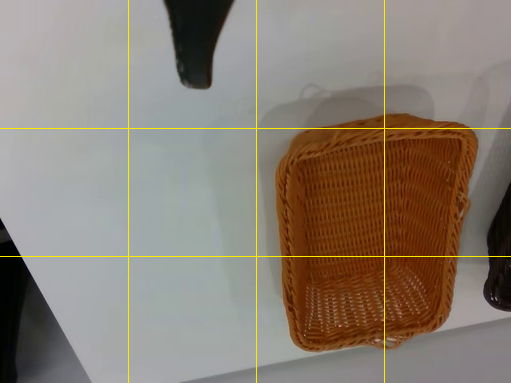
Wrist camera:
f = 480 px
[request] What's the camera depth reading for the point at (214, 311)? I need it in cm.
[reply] 65.6
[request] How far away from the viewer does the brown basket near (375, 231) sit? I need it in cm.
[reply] 61.1
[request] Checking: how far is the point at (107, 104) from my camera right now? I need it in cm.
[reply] 48.6
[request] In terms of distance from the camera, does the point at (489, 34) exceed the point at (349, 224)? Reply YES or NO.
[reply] NO
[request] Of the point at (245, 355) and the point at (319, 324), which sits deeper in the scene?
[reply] point at (245, 355)
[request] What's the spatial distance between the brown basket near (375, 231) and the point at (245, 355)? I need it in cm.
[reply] 27.0
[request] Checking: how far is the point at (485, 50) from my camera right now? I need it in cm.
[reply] 50.4
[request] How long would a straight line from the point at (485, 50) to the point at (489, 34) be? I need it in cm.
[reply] 1.6
